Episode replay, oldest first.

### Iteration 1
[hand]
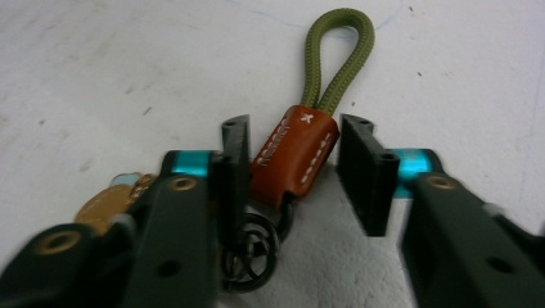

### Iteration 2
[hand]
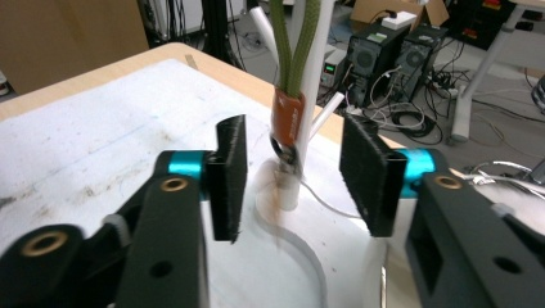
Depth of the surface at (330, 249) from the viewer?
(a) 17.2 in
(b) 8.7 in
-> b
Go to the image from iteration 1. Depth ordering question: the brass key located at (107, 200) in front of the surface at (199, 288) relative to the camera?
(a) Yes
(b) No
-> b
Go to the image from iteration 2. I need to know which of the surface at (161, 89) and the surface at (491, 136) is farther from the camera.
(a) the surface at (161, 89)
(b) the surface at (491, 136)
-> b
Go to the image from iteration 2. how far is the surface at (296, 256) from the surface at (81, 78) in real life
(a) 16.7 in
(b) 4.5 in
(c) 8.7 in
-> a
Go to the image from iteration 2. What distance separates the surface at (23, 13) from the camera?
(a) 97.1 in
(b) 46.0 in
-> b
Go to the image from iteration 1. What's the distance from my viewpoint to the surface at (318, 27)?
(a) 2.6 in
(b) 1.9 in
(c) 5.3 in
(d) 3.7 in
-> c
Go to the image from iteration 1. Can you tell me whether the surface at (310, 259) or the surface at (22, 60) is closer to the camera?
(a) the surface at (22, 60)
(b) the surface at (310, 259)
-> b
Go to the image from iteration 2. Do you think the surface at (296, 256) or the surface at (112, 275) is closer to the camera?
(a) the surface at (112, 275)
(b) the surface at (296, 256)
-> a
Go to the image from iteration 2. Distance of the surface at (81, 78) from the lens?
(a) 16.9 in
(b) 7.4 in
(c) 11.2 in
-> a
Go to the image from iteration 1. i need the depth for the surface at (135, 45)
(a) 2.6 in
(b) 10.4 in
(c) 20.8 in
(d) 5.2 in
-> d
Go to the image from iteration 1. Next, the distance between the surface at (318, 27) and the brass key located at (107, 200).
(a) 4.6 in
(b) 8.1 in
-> a
